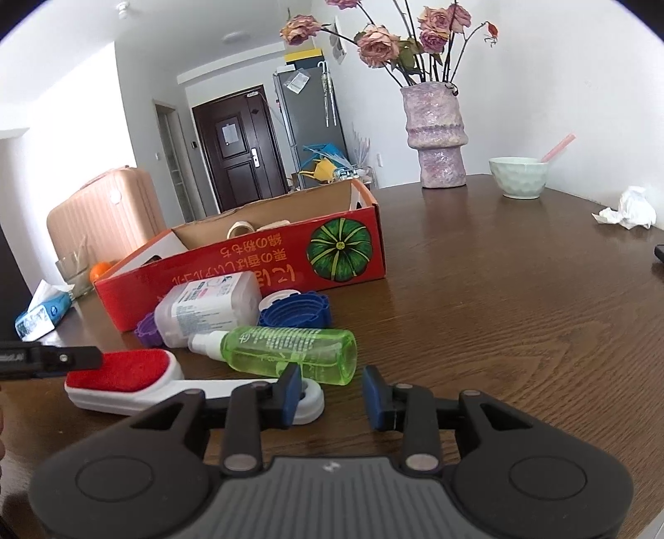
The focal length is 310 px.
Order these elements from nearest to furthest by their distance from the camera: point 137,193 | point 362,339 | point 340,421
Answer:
point 340,421, point 362,339, point 137,193

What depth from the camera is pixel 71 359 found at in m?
0.155

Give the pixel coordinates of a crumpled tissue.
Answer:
(630, 207)

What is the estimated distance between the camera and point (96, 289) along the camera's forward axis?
0.279m

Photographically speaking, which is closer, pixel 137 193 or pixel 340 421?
pixel 340 421

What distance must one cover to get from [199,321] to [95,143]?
315.9cm

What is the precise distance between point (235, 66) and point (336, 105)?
231.7 centimetres

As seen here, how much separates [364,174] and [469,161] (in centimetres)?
132.0

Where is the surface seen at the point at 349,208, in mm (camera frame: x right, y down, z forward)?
(25, -142, 466)

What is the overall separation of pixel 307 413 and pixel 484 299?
0.526ft

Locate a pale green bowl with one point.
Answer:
(518,176)

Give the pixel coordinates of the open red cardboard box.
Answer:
(249,265)

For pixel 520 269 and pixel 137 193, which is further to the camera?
pixel 137 193

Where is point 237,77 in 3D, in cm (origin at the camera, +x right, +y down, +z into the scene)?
(-144.9, -336.2, 362.5)

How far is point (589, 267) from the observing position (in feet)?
0.717

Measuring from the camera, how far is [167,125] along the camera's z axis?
308.5 centimetres

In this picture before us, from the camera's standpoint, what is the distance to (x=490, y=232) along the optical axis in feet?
1.107

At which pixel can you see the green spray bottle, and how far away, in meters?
(291, 350), 0.152 meters

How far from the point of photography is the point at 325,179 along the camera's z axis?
2.584m

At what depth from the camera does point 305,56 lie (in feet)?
8.052

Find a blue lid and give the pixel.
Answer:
[297, 310]

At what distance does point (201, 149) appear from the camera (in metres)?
4.076

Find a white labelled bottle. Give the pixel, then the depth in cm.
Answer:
(208, 308), 22.4 cm
